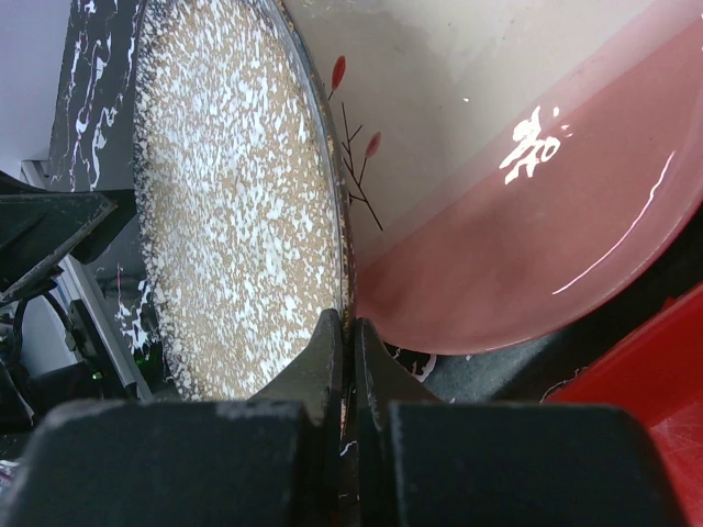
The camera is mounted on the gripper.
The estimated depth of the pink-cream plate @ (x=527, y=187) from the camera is 148 mm.
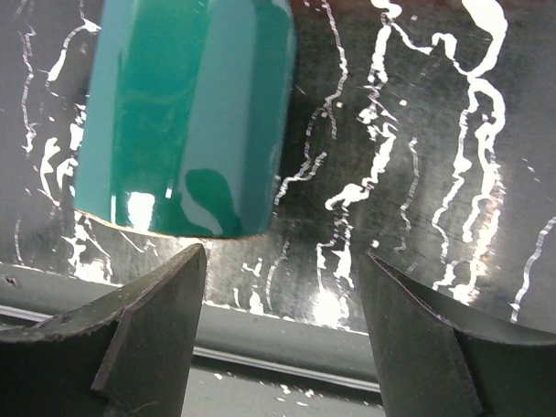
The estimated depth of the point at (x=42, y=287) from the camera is 230 mm.
